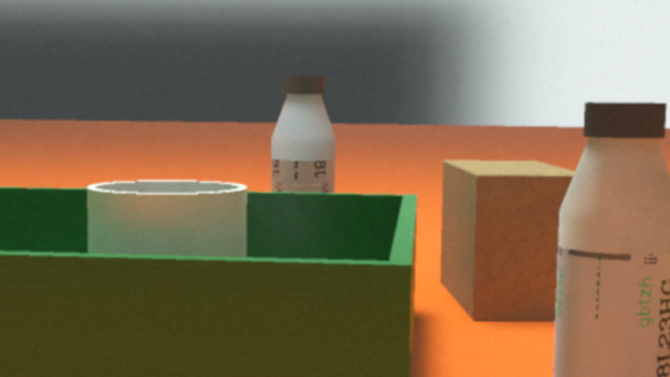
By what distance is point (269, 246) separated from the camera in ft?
2.378

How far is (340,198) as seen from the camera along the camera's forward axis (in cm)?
71.9

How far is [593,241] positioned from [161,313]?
165 mm

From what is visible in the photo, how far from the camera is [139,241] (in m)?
0.468

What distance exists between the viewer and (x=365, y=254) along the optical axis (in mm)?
720

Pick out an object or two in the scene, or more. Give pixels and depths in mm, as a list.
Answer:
- box [502,237]: 694 mm
- bottle [617,294]: 421 mm

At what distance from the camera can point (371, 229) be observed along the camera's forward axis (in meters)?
0.719

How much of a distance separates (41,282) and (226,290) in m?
0.073

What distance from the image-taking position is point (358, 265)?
0.427 metres

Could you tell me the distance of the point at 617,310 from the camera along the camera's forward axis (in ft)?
1.381

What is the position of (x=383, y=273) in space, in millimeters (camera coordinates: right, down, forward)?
(18, 32, 426)

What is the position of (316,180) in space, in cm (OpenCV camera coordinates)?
(-1.3, -0.6, 82.6)

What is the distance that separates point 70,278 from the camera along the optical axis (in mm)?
436
